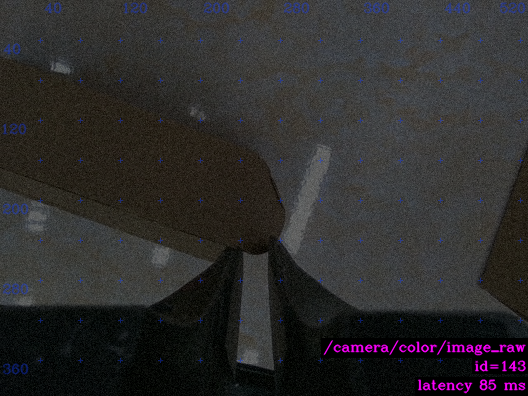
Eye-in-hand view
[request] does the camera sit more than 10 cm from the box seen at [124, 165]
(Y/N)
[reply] Y.
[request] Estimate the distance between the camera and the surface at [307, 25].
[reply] 22.7 cm.
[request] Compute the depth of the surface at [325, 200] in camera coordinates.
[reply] 25.7 cm.
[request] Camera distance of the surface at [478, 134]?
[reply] 25.2 cm.
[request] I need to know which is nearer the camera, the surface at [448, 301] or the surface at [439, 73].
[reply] The surface at [439, 73].
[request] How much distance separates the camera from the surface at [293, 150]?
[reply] 24.6 cm.
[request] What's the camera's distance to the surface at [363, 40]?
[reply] 23.1 cm.
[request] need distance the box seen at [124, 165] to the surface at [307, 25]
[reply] 16.8 cm.
